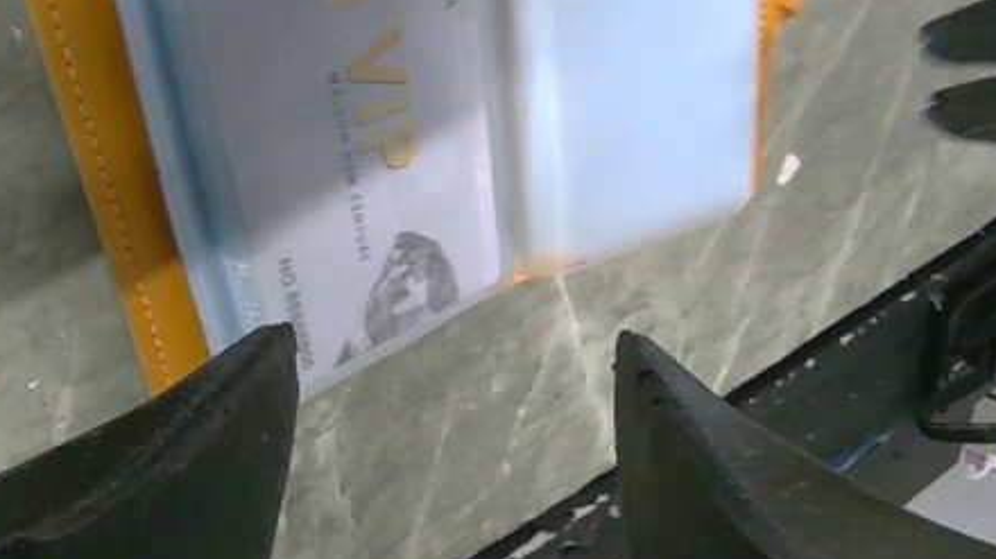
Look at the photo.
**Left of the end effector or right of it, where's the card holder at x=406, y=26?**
Left, no doubt.

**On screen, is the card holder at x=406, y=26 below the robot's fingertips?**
No.

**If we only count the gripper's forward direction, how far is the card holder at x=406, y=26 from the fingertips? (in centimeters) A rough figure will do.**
Around 6 cm forward.

